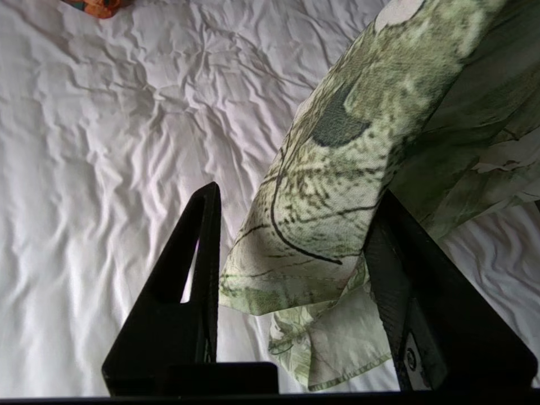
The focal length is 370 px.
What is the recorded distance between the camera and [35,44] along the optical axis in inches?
25.22

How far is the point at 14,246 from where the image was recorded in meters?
0.52

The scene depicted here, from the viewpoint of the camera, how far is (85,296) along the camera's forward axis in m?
0.51

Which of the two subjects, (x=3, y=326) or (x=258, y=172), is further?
(x=258, y=172)

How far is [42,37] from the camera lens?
648 mm

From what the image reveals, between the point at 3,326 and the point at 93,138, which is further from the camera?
the point at 93,138

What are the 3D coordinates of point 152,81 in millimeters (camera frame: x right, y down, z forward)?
(-222, -227, 670)

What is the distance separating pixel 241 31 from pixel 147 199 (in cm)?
41.5

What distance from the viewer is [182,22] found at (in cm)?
73.2

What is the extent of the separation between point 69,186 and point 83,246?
105 mm

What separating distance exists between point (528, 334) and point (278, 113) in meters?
0.59

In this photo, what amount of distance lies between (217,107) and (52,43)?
0.33 meters

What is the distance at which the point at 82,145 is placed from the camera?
59.5 cm

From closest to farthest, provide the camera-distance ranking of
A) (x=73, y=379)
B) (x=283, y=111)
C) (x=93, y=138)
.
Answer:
(x=73, y=379) → (x=93, y=138) → (x=283, y=111)

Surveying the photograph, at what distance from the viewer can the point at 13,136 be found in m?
0.57

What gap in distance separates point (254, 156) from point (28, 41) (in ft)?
1.53

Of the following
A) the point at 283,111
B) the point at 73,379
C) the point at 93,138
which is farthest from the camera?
the point at 283,111

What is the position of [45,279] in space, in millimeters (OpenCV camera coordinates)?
(-330, 113, 510)

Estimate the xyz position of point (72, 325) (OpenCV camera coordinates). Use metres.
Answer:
(-0.283, 0.176, 0.496)

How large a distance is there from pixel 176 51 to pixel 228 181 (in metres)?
0.30

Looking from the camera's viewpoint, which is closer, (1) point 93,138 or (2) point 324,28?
(1) point 93,138

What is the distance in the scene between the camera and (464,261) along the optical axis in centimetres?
65.6

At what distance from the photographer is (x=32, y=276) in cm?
50.7
